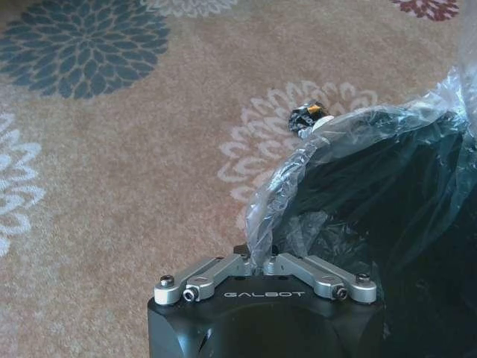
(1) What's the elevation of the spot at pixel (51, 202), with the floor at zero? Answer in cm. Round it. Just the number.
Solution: 0
